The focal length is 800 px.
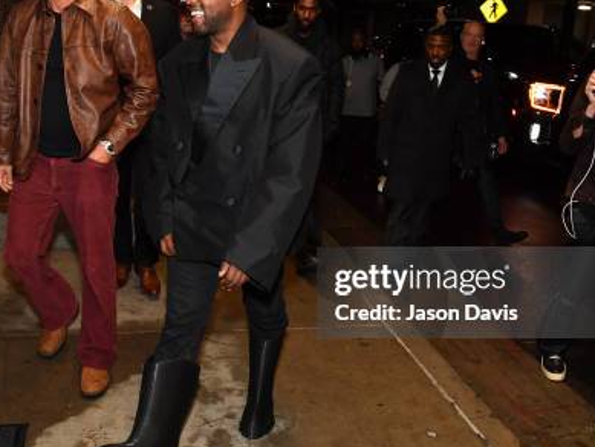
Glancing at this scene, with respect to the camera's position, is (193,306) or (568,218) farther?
(568,218)

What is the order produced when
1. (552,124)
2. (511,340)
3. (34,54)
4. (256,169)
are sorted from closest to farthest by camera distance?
(256,169) → (34,54) → (511,340) → (552,124)

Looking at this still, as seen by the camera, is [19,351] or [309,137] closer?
[309,137]

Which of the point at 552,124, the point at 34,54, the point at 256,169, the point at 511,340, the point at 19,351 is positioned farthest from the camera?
the point at 552,124

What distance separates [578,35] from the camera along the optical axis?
2443 centimetres

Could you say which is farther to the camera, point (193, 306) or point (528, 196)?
point (528, 196)

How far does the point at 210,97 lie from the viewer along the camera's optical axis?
300cm

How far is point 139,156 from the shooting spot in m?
4.78

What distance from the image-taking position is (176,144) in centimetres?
306

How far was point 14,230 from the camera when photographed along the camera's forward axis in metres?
3.75

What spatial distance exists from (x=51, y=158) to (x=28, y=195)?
0.22 meters

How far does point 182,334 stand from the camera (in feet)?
10.4

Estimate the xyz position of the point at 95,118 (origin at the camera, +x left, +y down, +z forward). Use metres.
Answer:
(0.92, -0.48, 3.57)

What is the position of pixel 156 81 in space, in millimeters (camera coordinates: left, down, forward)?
(681, -685, 3796)

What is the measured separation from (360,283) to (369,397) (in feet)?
5.56

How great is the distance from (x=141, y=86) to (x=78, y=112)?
13.3 inches

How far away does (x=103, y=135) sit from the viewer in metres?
3.65

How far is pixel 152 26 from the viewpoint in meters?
4.86

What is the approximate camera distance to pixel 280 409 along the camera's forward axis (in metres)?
3.81

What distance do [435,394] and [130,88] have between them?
2134mm

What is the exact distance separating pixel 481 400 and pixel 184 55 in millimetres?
2314

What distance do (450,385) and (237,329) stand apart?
1236 mm

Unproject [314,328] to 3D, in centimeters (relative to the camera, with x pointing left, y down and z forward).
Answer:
(-10, 62, 479)
